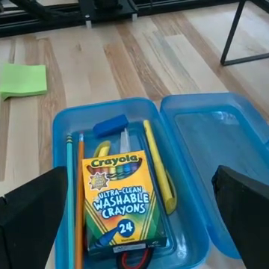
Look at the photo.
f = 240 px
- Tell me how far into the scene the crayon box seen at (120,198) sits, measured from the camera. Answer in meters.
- 0.241m
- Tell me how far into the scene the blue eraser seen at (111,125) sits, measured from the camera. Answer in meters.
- 0.343m
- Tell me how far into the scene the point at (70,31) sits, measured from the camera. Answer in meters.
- 0.548m
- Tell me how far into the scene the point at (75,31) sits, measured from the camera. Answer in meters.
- 0.547m
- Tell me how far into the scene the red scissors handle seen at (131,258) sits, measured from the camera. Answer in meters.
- 0.236m
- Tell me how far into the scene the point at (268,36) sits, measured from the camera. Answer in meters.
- 0.531m
